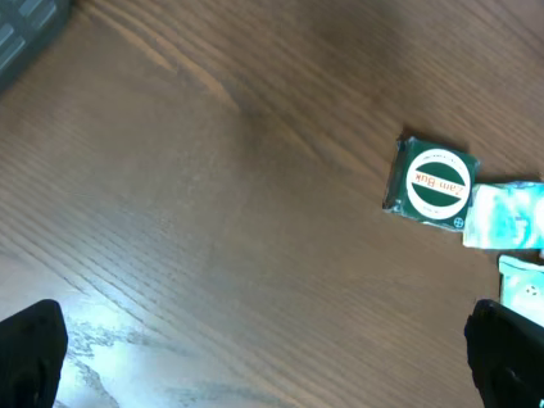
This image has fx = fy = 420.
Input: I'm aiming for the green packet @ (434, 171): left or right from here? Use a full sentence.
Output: To reach the green packet @ (434, 171), the hand has to go right.
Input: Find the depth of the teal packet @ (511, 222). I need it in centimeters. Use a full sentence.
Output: In camera coordinates, the teal packet @ (511, 222) has a depth of 33.2 centimetres.
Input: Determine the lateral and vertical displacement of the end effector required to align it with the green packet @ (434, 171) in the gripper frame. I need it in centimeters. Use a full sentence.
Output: It's 13.6 centimetres right and 6.8 centimetres down in the gripper's frame.
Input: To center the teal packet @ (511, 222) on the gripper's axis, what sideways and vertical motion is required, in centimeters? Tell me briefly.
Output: Move the gripper 19.9 centimetres right and 10.6 centimetres down.
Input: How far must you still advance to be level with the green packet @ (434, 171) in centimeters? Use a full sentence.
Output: Counting only the direction the gripper points, the green packet @ (434, 171) is ahead of the jaw tips by 22.9 centimetres.
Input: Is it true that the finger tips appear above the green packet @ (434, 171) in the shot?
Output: No.
